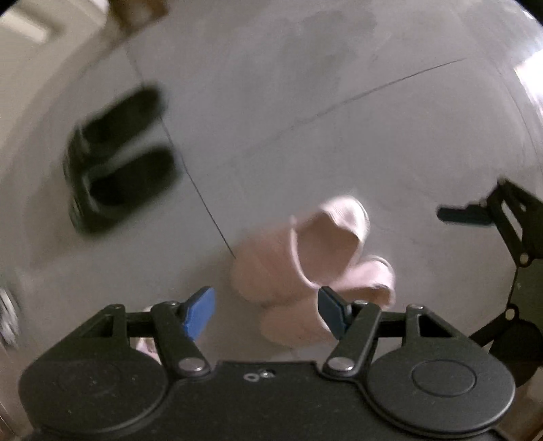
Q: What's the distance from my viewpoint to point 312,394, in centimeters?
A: 4.9 centimeters
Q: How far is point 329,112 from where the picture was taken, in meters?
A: 0.385 meters
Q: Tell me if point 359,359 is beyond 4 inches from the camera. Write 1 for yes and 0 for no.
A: 0
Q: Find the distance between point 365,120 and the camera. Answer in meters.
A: 0.386 meters
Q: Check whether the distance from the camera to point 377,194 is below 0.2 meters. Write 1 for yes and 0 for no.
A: 0
